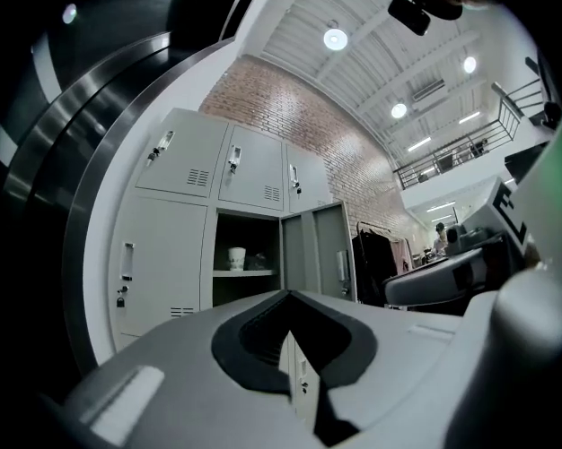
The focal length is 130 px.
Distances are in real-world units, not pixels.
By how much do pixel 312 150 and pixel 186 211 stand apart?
5.240 feet

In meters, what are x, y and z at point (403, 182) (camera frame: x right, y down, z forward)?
(4.091, -1.413, 3.467)

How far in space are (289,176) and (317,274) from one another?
464mm

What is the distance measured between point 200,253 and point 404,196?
5.187 meters

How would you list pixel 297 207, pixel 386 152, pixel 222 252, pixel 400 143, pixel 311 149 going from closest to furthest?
pixel 297 207 < pixel 222 252 < pixel 311 149 < pixel 400 143 < pixel 386 152

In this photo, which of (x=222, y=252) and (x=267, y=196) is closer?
(x=267, y=196)

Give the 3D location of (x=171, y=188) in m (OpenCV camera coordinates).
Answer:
(-0.357, -0.117, 0.367)

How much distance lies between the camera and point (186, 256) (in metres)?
0.349

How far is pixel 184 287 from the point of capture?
12.70 inches

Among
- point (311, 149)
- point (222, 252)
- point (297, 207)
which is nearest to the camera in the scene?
point (297, 207)

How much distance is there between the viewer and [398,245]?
1366 millimetres

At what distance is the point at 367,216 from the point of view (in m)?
1.809

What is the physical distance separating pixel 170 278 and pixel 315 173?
815 mm

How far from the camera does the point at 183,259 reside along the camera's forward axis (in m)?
0.342

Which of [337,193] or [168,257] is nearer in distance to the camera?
[168,257]

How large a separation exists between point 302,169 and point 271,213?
0.335 metres

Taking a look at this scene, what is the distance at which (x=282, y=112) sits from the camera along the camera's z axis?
4.745 feet

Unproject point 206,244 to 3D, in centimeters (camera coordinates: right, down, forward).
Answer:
(-23.0, 6.2, 38.9)

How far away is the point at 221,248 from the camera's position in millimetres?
732

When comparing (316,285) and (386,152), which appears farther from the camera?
(386,152)

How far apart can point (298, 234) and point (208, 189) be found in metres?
0.357

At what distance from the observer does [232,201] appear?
1.535 feet

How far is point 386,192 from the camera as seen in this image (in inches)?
102.79
